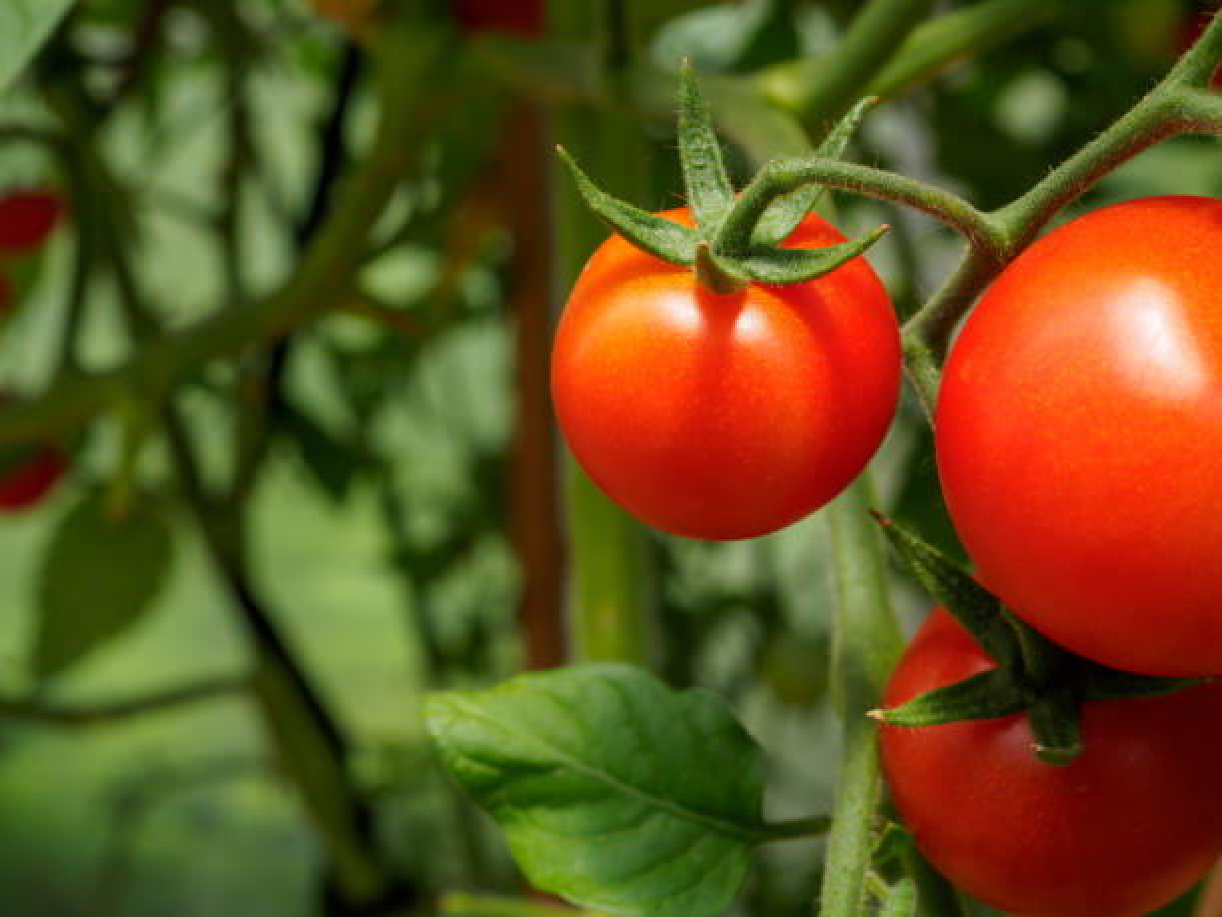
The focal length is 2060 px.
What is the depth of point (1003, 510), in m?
0.236
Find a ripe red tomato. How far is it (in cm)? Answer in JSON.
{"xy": [723, 386], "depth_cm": 24.4}
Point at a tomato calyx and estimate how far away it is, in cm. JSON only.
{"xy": [1017, 662], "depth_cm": 25.7}
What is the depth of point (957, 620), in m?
0.259
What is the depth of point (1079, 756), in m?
0.256
